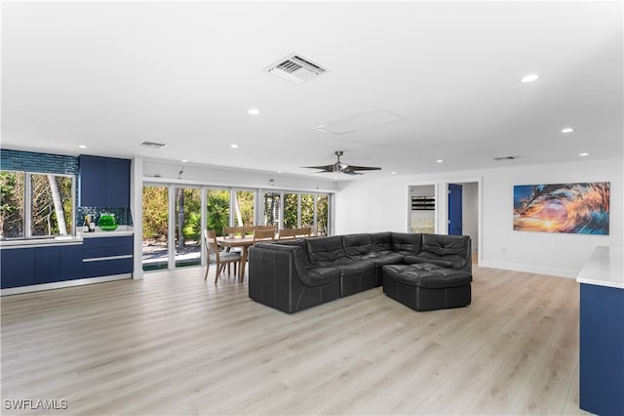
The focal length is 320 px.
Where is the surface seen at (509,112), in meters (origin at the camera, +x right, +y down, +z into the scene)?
(1.96, -0.94, 3.15)

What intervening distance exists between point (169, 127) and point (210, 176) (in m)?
3.61

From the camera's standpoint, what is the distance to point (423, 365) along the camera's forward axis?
2758 millimetres

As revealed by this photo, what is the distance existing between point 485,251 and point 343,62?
273 inches

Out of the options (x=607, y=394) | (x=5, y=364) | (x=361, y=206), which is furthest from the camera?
(x=361, y=206)

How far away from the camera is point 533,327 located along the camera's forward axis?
11.9 feet

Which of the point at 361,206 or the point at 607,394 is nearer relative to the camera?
the point at 607,394

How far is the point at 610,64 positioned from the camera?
211 cm

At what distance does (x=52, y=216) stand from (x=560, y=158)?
30.9 ft

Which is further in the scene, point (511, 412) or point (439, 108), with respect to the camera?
point (439, 108)

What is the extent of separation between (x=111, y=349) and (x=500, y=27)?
397cm

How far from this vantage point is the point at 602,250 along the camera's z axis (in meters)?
3.75

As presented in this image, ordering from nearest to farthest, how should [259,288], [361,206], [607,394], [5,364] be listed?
[607,394], [5,364], [259,288], [361,206]

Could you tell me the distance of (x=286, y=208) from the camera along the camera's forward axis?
372 inches

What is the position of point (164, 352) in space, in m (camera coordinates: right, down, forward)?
(-1.40, 1.36, 3.01)

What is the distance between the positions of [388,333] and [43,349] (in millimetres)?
3437

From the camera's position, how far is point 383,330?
355 centimetres

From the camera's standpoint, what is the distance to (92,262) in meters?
5.62

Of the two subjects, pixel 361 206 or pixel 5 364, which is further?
pixel 361 206

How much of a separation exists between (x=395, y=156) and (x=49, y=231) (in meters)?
6.42

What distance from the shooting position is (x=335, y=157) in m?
6.02

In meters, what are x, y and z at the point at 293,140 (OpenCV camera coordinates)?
(-0.25, -0.95, 4.47)

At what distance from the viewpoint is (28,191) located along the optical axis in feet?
18.2
